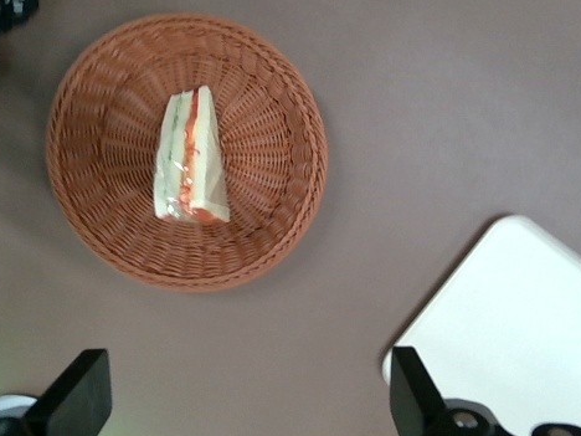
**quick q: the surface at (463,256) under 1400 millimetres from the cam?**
Yes.

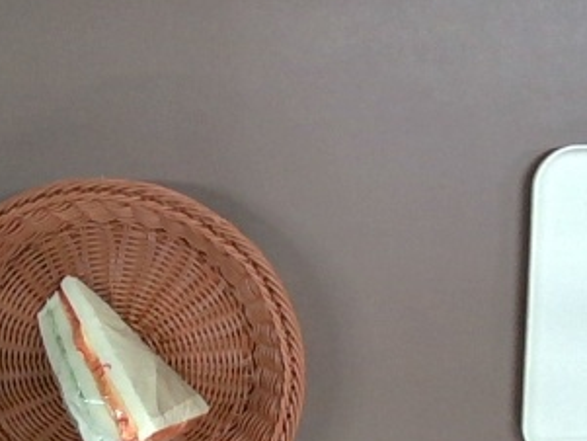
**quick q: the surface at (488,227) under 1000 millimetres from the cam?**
Yes.

